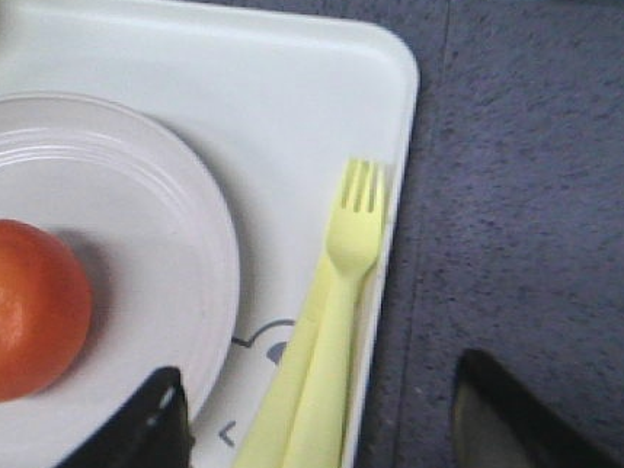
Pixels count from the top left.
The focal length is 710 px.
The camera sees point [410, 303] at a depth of 12.4 inches.
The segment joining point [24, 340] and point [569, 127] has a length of 10.3 inches.
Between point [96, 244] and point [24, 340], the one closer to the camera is point [24, 340].
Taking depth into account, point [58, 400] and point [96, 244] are 2.8 inches apart.
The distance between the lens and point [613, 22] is 14.7 inches.
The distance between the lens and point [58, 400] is 11.9 inches.
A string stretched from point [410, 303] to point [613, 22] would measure 7.5 inches.
